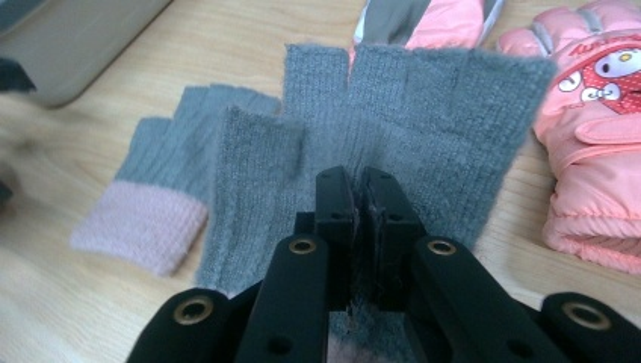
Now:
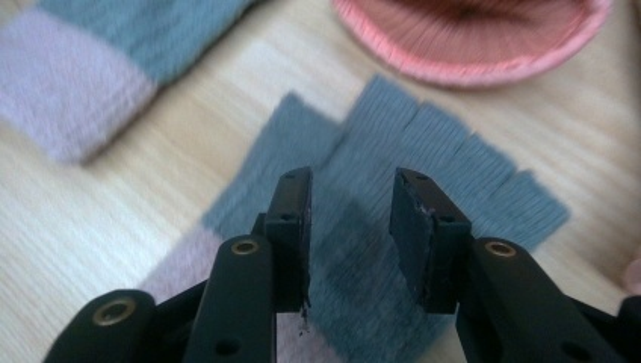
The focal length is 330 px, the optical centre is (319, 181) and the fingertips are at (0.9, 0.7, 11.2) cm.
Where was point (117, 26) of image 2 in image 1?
[174, 176]
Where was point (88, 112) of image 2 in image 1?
[171, 237]
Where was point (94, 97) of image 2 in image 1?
[173, 226]
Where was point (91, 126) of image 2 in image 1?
[175, 245]
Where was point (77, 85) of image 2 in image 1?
[160, 221]
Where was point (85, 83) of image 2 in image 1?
[164, 218]
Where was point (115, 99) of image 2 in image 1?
[186, 223]
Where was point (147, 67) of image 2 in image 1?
[200, 196]
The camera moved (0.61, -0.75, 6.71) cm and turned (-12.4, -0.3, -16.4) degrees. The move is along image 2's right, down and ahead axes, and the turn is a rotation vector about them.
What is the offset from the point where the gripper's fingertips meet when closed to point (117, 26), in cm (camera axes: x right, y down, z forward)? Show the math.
Same point in image 1: (174, 176)
Lens distortion: small
Corrected for the turn = (174, 176) rotated by (12.4, 0.3, 16.4) degrees = (188, 61)
Disparity in x = 188 - 117 = 71 px
Pixels from centre = 188 - 319 = -131 px
Depth = (focal length × move right - pixels from centre × move ahead) / disparity = (330 × 0.61 - (-131) × 6.71) / 71 = (201.3 - (-879.01)) / 71 = 1080.31 / 71 = 15.2 cm
Right of the camera ≈ -9.5 cm
Down from the camera ≈ -7.2 cm
Offset = (right, down, depth) - fingertips = (-9.5, -7.2, 15.2) - (0.9, 0.7, 11.2) = (-10.4, -7.9, 4.0) cm
Would closing now pinch that exact spot? no
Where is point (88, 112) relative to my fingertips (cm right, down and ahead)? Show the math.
Same point in image 1: (171, 237)
Lens distortion: small
Corrected for the turn = (171, 237) rotated by (12.4, 0.3, 16.4) degrees = (173, 122)
Disparity in x = 173 - 88 = 85 px
Pixels from centre = 173 - 319 = -146 px
Depth = (focal length × move right - pixels from centre × move ahead) / disparity = (330 × 0.61 - (-146) × 6.71) / 85 = (201.3 - (-979.66)) / 85 = 1180.96 / 85 = 13.9 cm
Right of the camera ≈ -9.9 cm
Down from the camera ≈ -2.9 cm
Offset = (right, down, depth) - fingertips = (-9.9, -2.9, 13.9) - (0.9, 0.7, 11.2) = (-10.8, -3.6, 2.7) cm
Would closing now pinch that exact spot? no
